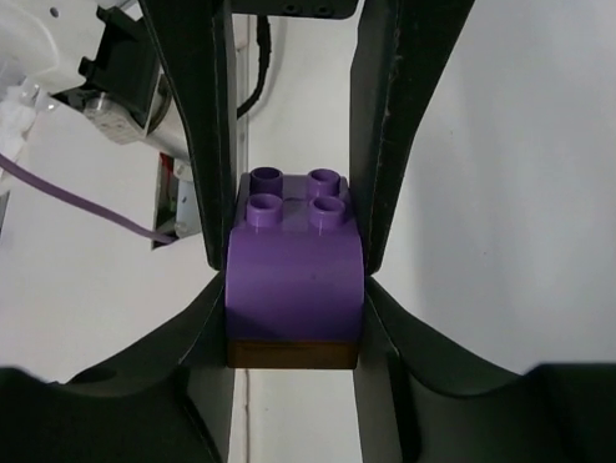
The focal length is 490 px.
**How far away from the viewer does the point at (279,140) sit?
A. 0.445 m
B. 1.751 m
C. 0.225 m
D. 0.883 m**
A. 0.445 m

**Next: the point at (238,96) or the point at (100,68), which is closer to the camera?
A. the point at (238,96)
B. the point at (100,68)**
B. the point at (100,68)

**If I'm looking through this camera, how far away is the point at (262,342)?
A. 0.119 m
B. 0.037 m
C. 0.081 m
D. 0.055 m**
A. 0.119 m

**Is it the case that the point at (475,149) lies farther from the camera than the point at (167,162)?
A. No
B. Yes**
A. No

